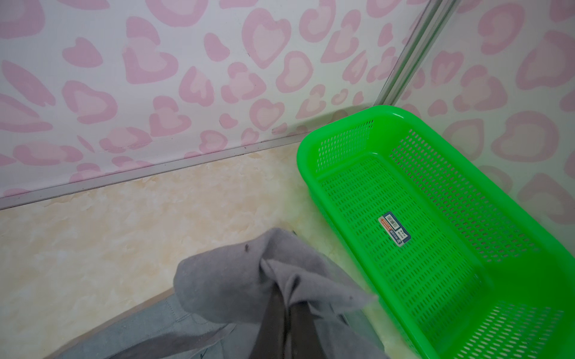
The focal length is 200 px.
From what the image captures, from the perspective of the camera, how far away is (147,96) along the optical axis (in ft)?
0.992

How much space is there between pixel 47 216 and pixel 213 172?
0.842 ft

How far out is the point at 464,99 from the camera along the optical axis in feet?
1.170

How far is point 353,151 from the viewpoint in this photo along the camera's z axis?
42.0cm

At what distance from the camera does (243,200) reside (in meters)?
0.366

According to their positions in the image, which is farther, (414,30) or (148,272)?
(414,30)

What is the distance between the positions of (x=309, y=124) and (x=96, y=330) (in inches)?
18.87

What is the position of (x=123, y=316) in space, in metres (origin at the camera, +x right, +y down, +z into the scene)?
(-0.214, 0.169, 0.265)

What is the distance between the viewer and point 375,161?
43.8 centimetres

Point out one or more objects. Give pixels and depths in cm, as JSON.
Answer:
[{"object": "bright green perforated basket", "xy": [300, 161], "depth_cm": 30.4}]

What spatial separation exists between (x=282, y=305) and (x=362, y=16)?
40.3cm

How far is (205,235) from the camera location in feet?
1.076

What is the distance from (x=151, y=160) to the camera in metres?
0.394

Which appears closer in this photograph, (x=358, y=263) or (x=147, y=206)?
(x=358, y=263)

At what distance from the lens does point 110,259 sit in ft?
0.973

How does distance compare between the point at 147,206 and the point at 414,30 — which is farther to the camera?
the point at 414,30

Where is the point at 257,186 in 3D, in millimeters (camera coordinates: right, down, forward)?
(-53, 11, 384)

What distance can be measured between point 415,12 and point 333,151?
262 millimetres
